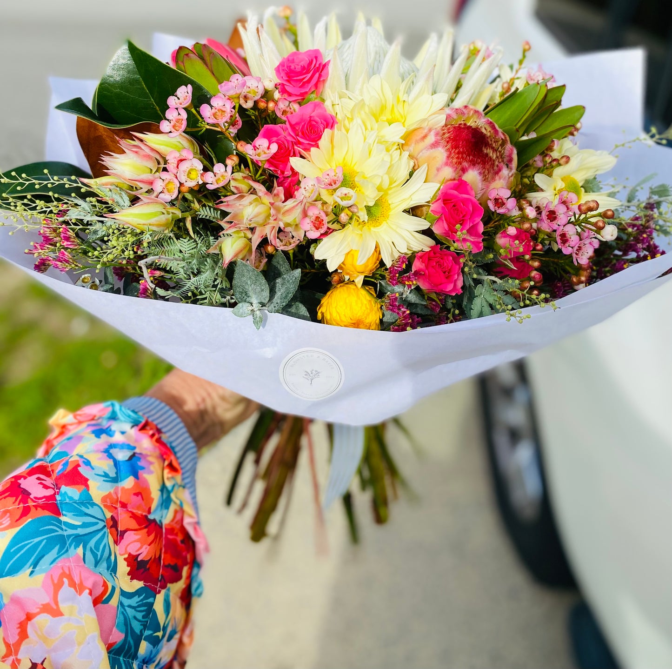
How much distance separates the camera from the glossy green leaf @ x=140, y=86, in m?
0.536

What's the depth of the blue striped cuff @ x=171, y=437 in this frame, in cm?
64.7

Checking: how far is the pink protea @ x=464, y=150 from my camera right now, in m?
0.512

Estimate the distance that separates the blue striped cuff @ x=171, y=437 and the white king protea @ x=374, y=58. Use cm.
31.2

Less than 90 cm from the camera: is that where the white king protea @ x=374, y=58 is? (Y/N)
Y

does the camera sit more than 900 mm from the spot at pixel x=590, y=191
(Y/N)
N

